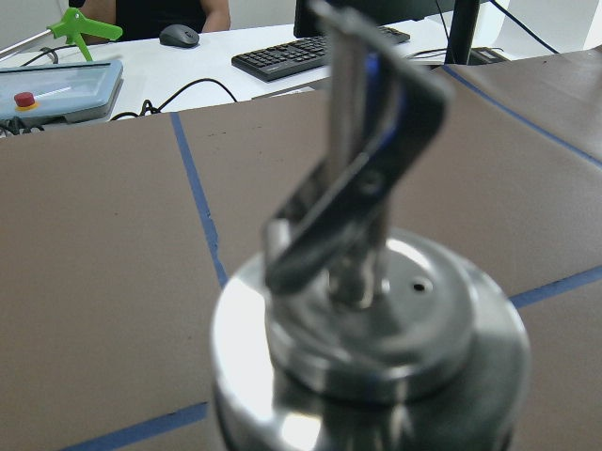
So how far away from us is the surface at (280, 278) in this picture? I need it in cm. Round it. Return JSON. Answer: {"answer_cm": 14}
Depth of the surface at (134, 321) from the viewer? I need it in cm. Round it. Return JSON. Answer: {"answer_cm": 29}
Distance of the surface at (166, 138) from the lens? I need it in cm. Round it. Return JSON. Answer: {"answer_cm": 49}
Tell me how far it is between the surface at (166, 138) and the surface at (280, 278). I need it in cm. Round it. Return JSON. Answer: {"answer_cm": 40}
